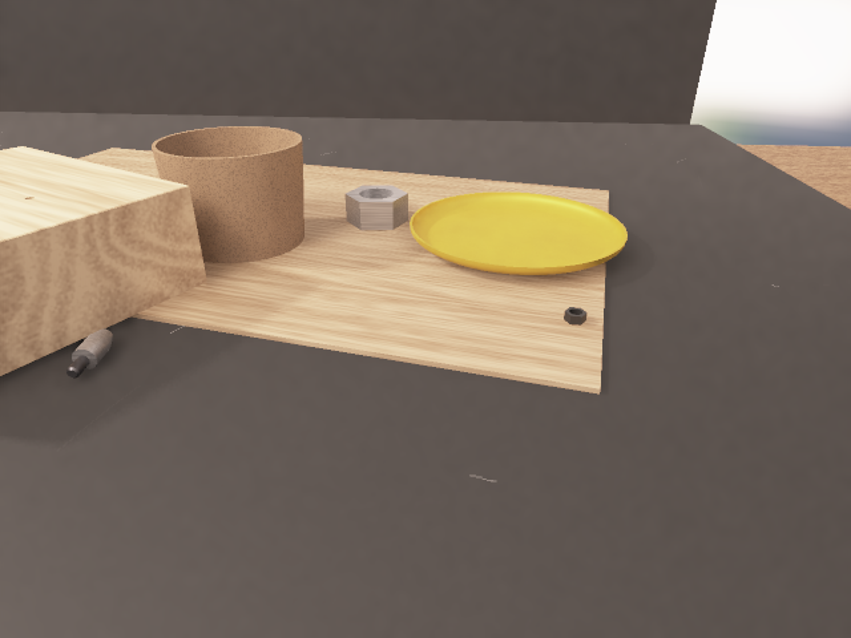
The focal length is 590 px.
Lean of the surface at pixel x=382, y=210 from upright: 0 deg
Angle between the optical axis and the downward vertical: 61 deg
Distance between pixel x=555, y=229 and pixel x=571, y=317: 13 centimeters
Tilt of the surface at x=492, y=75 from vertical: 0 deg
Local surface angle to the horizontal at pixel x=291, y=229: 85 deg
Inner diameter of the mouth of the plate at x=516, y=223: 14 centimeters
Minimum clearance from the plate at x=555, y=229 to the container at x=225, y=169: 7 centimeters
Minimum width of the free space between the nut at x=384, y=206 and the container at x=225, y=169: 3 centimeters
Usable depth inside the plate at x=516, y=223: 1 centimeter
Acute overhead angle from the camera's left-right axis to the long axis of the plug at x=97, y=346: 88 deg
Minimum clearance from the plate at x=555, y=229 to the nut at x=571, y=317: 3 centimeters
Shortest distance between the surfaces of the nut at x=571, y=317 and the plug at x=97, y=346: 22 centimeters
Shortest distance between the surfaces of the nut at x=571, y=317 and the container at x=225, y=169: 18 centimeters
